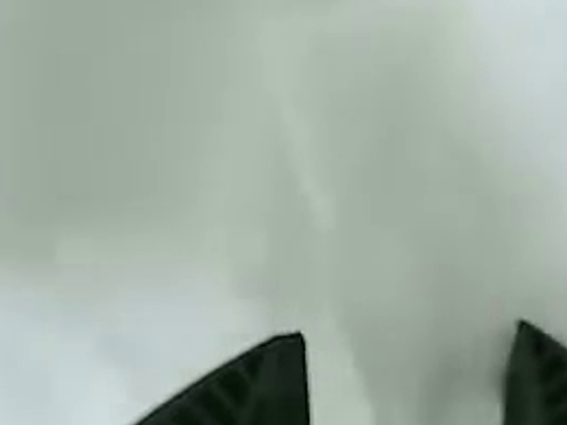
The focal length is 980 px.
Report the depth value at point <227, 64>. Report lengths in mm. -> 144 mm.
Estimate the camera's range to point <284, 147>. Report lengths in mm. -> 145 mm.
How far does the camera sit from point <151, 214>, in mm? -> 152 mm.
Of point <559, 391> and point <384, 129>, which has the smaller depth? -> Point <559, 391>.
